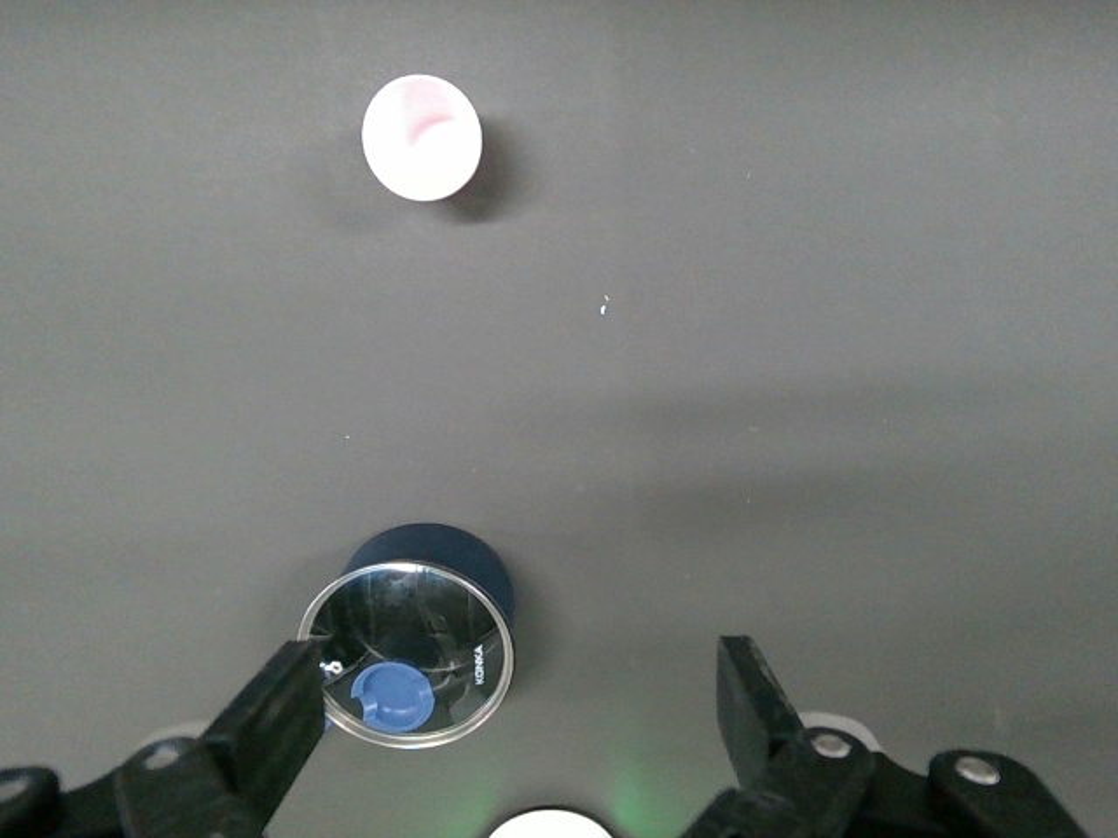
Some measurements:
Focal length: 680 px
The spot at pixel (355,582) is 7.5 centimeters above the table.
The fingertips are 41.0 centimeters off the table.
